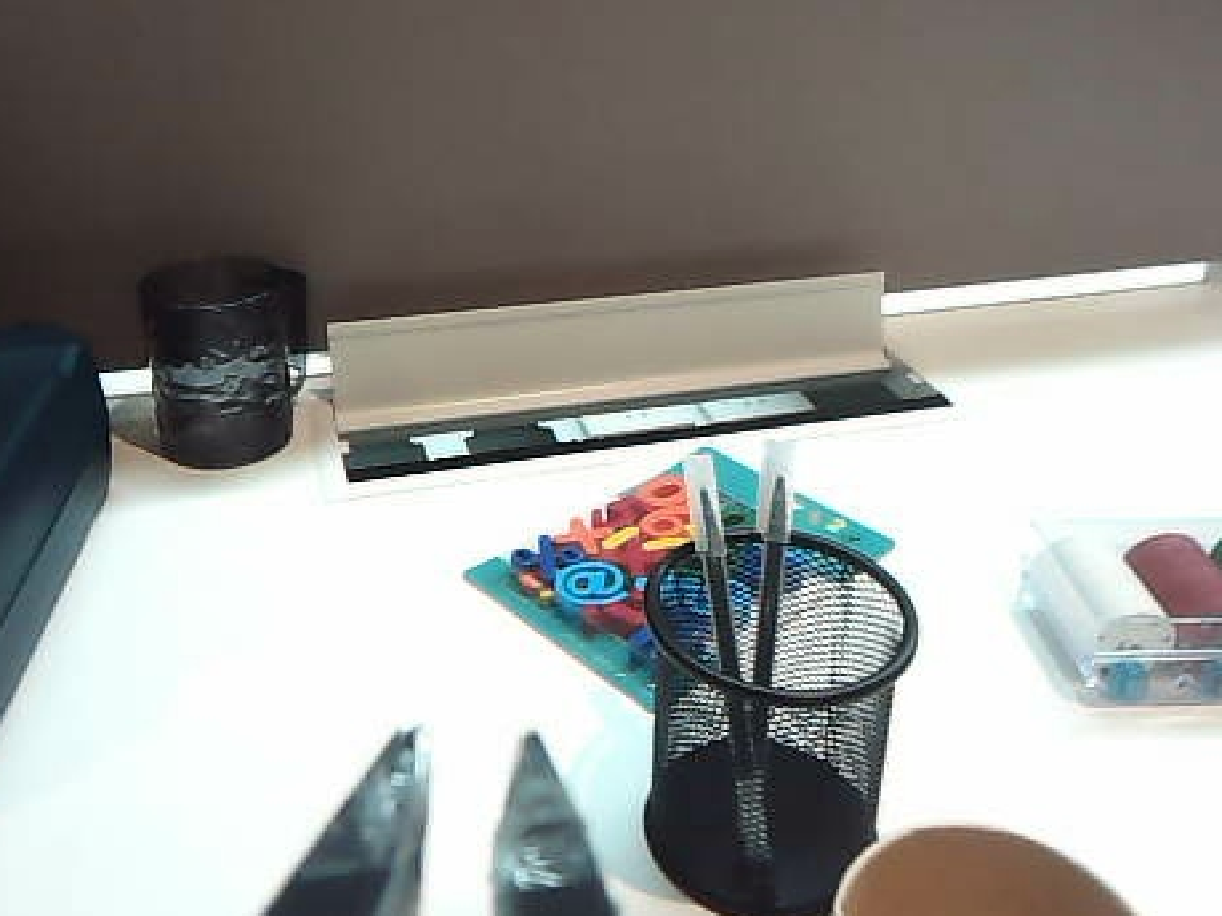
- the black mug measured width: 0.078 meters.
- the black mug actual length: 0.118 meters.
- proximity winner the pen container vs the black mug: The pen container.
